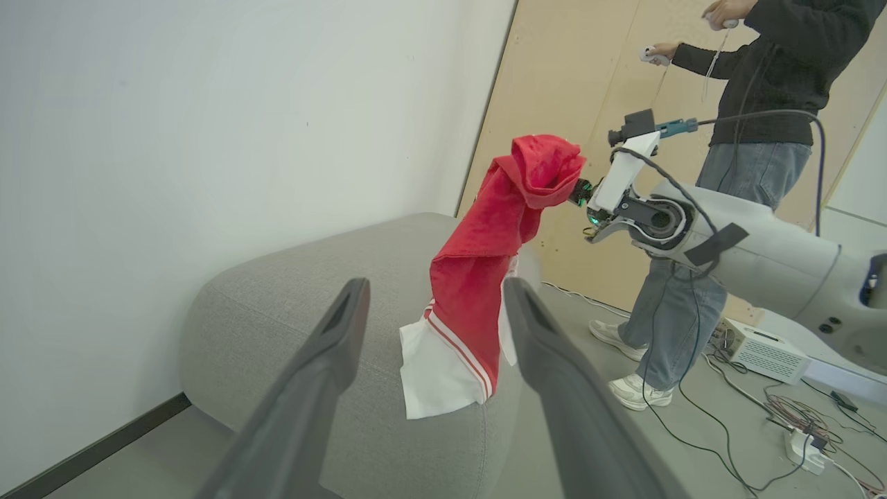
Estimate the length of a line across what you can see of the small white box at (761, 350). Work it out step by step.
Physical size ≈ 19.0 cm
Opposite edges: (753, 371), (769, 332)
Size in pixels = √((769 - 753)² + (371 - 332)²) = 42 px
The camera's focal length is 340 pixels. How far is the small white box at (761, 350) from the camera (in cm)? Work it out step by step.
Depth = focal length · physical size / size in pixels = 340 · 19.0 / 42 = 153.8 cm
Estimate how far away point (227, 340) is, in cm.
49.9
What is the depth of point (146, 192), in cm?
45.4
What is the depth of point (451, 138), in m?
1.45
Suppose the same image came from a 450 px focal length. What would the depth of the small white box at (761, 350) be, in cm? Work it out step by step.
Depth = focal length · physical size / size in pixels = 450 · 19.0 / 42 = 203.6 cm
